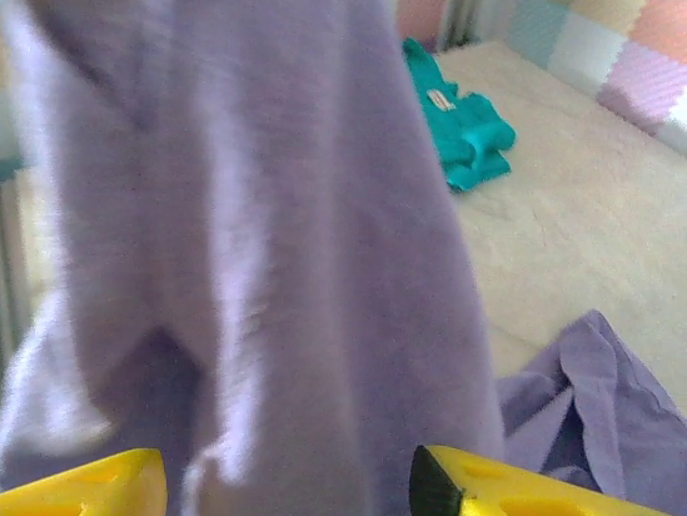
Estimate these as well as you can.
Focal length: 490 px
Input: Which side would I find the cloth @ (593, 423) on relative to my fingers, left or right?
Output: Right
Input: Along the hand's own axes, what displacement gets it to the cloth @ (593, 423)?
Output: 20.4 centimeters to the right, 14.9 centimeters down and 18.2 centimeters forward
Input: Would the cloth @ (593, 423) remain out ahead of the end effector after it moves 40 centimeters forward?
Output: No
